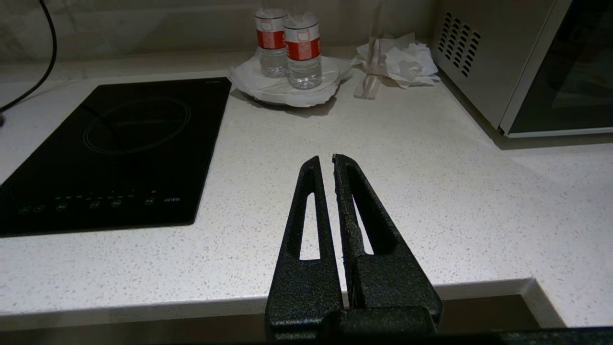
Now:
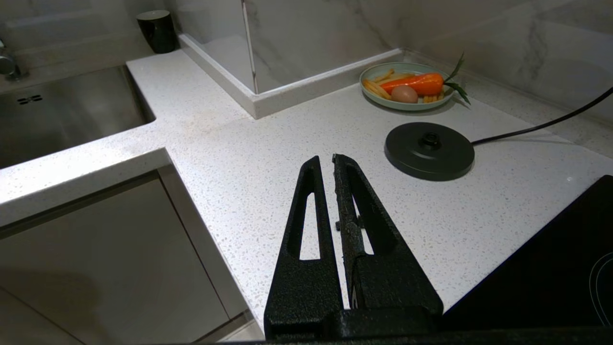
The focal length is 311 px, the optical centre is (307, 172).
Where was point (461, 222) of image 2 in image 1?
[237, 156]
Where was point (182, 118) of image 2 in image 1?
out of view
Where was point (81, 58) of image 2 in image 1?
out of view
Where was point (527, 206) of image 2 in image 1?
[288, 134]
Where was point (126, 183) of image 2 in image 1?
out of view
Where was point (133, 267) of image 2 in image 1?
out of view
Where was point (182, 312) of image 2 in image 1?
out of view
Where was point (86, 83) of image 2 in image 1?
out of view
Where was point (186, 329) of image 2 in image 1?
out of view
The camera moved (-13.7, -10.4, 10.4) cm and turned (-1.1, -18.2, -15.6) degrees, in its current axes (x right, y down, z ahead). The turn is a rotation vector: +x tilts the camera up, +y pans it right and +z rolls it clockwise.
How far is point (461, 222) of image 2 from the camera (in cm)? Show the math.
Match in image 1: (237, 156)
Lens distortion: small
With the camera's turn undone = (237, 156) rotated by (1.1, 18.2, 15.6) degrees = (343, 146)
Disparity in x = 343 - 461 = -118 px
Pixels from centre = 343 - 307 = 36 px
Depth = (focal length * move right - pixels from centre * move ahead) / disparity = (311 * (-13.7) - 36 * 10.4) / (-118) = (-4260.7 - 374.4) / (-118) = -4635.1 / (-118) = 39.3 cm
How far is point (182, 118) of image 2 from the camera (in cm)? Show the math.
Match in image 1: out of view, so can't triangulate
Estimated depth: about 60.6 cm
